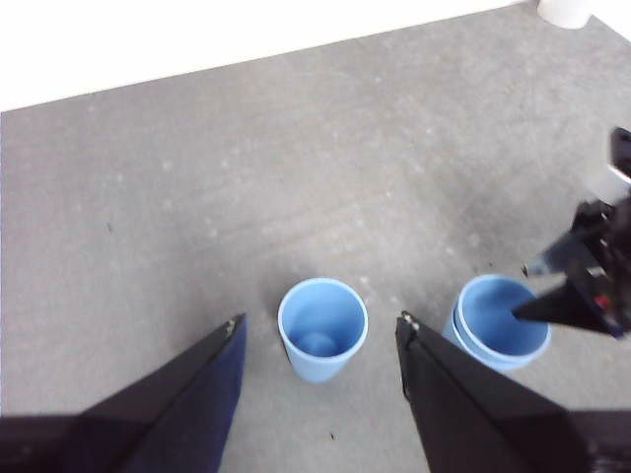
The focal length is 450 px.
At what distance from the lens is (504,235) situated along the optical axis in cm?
62.3

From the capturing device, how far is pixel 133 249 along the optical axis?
22.39 inches

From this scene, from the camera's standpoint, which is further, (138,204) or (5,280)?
(138,204)

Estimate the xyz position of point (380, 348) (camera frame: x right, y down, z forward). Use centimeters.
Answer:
(6.6, 12.8, 51.7)

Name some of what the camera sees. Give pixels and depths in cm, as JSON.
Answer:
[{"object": "nested cups", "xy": [499, 320], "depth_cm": 45.7}, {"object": "single cup", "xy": [323, 331], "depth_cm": 50.5}]

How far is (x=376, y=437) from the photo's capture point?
462 mm

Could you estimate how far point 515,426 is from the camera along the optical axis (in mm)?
71

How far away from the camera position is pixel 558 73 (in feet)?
2.808

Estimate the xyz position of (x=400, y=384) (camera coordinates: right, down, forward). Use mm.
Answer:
(86, 163, 494)

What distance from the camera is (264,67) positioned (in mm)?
805

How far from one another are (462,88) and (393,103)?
0.140 metres

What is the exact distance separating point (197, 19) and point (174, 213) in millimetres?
333

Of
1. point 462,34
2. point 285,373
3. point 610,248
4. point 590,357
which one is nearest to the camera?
point 610,248

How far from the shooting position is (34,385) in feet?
1.530

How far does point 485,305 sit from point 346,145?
1.156ft

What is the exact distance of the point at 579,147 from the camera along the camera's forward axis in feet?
2.423

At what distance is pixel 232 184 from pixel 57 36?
0.324m

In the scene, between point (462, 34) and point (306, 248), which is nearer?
point (306, 248)
